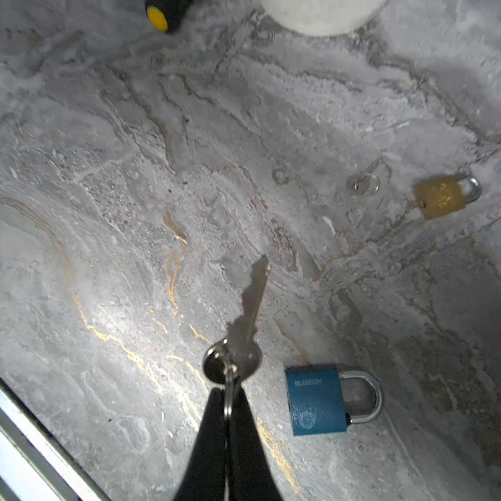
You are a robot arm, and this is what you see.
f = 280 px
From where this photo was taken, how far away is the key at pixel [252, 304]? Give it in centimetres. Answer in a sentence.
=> The key at pixel [252, 304] lies at roughly 20.7 centimetres from the camera.
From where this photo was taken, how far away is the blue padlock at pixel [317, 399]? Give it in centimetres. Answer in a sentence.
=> The blue padlock at pixel [317, 399] lies at roughly 18.1 centimetres from the camera.
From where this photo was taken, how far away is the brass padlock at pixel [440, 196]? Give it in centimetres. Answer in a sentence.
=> The brass padlock at pixel [440, 196] lies at roughly 19.7 centimetres from the camera.
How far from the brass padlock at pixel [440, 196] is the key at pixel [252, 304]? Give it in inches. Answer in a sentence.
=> distance from the key at pixel [252, 304] to the brass padlock at pixel [440, 196] is roughly 5.9 inches
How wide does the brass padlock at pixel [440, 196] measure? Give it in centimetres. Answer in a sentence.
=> To grasp the brass padlock at pixel [440, 196], the gripper must open about 2.5 centimetres.
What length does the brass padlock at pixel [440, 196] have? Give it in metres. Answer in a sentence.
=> The estimate for the length of the brass padlock at pixel [440, 196] is 0.049 metres.
